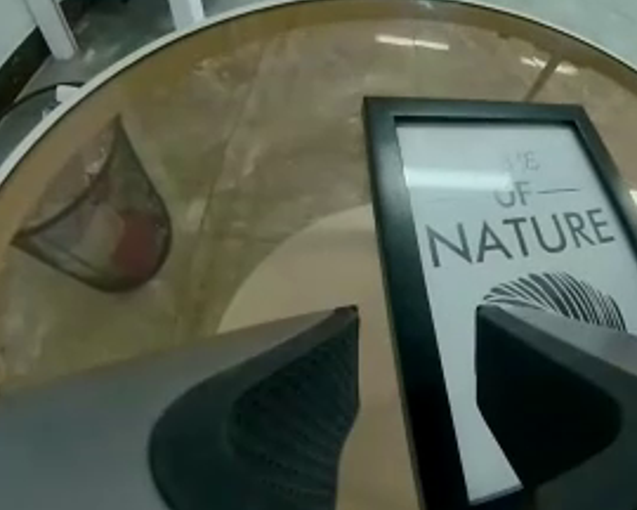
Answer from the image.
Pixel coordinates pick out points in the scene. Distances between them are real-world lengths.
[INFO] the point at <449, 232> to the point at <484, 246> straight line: 2 cm
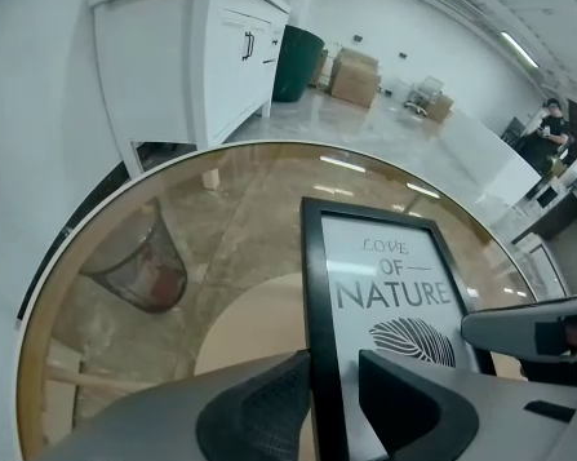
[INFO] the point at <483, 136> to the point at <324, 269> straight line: 302 cm
